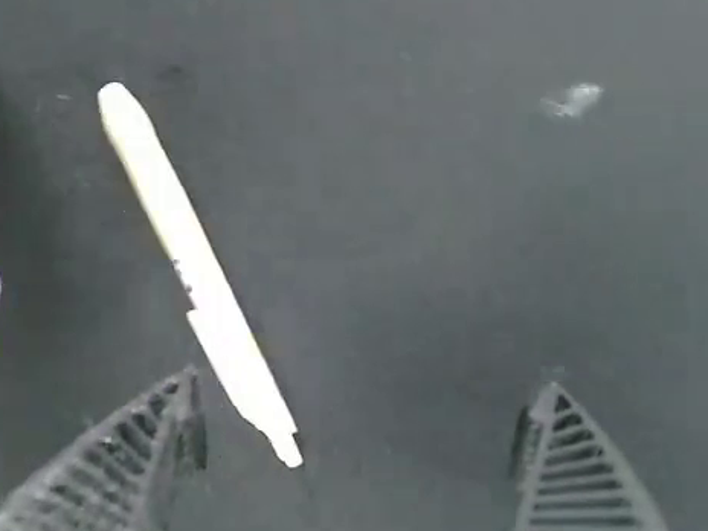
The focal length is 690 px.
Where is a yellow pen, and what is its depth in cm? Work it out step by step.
Pixel: (194, 266)
Edge pixels: (107, 86), (285, 464)
Span in pixels = √((285 − 107)² + (464 − 86)²) = 418 px
Real span ≈ 14.9 cm
Distance from the camera = focal length × real span ÷ span in pixels = 690 × 14.9 ÷ 418 = 24.6 cm
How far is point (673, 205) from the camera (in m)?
0.273
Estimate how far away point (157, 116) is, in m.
0.259
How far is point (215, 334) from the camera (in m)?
0.236
